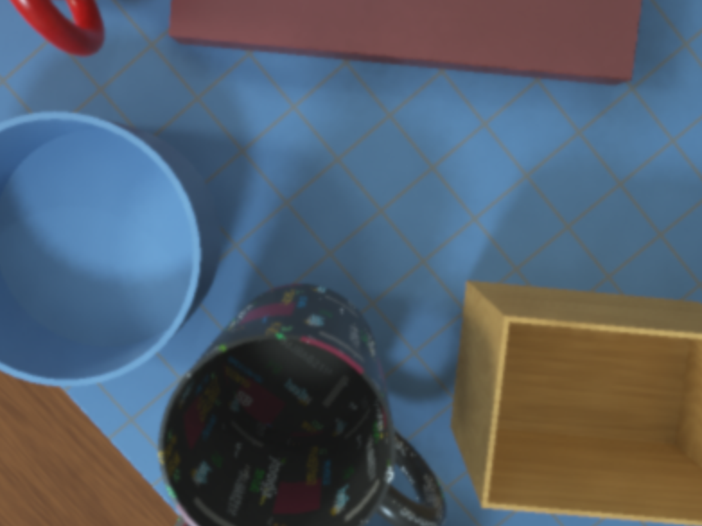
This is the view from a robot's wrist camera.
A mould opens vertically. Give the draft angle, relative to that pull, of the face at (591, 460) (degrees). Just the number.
0
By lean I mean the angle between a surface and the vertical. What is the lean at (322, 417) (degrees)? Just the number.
89
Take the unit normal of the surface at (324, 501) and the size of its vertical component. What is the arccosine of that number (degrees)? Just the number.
89
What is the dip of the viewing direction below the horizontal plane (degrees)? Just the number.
81
